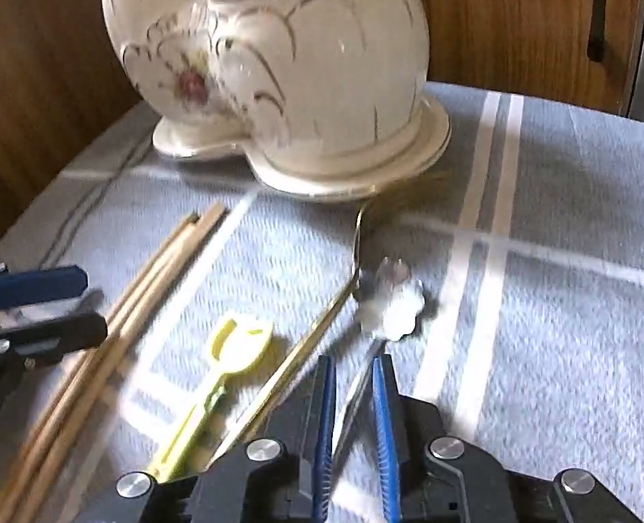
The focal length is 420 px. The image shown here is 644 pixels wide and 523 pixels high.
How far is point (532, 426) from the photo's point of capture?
114mm

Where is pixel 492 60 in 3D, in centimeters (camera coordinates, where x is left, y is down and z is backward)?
(-15.1, -18.2, -32.3)

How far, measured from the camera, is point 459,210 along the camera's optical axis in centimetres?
18.1

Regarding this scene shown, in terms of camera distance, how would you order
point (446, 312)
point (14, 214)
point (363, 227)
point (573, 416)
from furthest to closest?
point (14, 214)
point (363, 227)
point (446, 312)
point (573, 416)

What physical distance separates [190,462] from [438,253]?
0.126m

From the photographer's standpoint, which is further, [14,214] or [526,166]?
[14,214]

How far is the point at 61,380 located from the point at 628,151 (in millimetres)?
321

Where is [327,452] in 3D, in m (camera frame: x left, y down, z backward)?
(-0.001, 0.041, -0.083)

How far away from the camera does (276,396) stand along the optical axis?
0.141m

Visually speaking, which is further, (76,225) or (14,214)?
(14,214)

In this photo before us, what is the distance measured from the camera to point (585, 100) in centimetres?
28.6

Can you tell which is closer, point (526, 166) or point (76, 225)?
point (526, 166)

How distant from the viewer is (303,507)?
69 millimetres

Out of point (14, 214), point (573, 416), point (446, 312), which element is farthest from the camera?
point (14, 214)

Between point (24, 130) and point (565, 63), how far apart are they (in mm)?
526

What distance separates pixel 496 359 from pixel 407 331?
34 millimetres

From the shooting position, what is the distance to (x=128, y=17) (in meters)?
0.160

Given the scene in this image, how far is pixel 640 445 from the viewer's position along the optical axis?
97mm

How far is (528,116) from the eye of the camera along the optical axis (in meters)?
0.214

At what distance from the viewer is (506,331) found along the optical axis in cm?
13.8

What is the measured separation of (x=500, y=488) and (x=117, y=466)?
14.0 cm

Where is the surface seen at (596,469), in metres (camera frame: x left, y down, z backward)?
(-0.085, 0.065, -0.098)

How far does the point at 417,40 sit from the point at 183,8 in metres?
0.103
